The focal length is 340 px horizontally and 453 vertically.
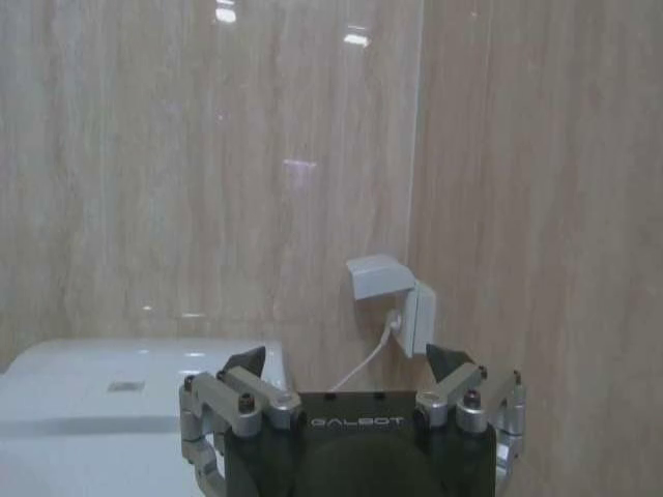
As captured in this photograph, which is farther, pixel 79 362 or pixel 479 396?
pixel 79 362

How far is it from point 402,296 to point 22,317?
2.321ft

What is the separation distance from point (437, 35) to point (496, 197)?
1.066ft

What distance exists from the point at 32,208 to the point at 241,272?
0.387 meters

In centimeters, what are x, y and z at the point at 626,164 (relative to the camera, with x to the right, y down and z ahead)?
(24.8, -5.7, 28.1)

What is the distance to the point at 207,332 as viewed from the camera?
0.678 meters

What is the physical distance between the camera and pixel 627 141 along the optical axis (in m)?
0.281

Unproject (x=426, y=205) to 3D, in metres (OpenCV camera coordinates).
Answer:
(0.180, -0.070, 0.652)

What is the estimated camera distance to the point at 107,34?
61.7 cm

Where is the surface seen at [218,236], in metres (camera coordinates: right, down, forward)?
(-0.228, -0.026, 0.665)

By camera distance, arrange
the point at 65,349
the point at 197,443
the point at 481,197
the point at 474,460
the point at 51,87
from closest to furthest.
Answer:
the point at 474,460 < the point at 197,443 < the point at 481,197 < the point at 65,349 < the point at 51,87

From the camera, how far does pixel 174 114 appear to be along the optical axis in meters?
0.632

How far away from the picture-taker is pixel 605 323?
0.292m

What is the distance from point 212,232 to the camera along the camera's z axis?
2.174ft

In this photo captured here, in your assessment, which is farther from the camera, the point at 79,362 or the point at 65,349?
the point at 65,349

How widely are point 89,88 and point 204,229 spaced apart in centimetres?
27.7

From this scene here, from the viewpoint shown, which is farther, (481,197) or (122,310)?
(122,310)

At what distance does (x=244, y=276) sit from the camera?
2.227 feet

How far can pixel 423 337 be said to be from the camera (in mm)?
593

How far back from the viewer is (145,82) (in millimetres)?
620

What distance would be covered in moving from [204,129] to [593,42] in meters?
0.592

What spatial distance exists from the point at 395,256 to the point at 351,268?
15.5cm

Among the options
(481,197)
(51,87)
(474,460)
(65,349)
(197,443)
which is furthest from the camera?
(51,87)
